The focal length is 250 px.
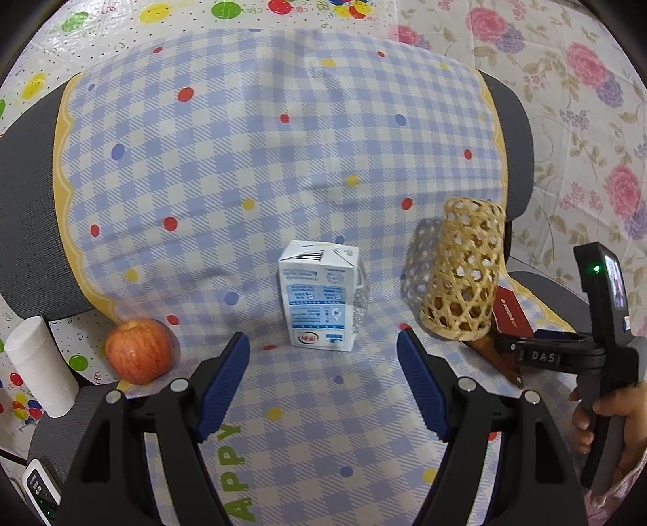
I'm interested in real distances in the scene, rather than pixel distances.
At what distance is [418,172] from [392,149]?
4.3cm

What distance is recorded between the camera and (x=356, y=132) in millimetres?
224

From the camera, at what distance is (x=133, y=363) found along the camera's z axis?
182 millimetres

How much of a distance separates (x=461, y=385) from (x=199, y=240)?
21.4 centimetres

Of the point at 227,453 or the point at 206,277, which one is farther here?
the point at 206,277

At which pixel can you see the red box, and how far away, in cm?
(512, 313), 24.9 cm

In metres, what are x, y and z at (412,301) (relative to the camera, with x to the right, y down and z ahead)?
(0.115, 0.037, 0.304)

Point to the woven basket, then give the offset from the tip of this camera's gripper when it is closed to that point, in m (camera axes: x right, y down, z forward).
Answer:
(464, 268), offset (0.136, -0.038, 0.080)

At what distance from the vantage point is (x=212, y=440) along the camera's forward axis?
15.6 centimetres

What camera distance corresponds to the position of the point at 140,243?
17.9 cm

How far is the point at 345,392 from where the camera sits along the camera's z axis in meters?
0.200

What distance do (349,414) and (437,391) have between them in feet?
0.440

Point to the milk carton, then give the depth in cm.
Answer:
(319, 297), 22.8 cm

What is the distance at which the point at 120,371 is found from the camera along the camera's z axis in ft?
0.588

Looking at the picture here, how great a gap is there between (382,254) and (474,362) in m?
0.167

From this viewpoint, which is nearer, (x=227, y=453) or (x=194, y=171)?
(x=227, y=453)

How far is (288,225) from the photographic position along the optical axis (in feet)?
0.761

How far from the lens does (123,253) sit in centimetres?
17.6

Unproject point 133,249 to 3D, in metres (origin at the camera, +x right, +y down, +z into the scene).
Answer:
(-0.173, -0.021, 0.179)

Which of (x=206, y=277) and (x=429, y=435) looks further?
(x=206, y=277)
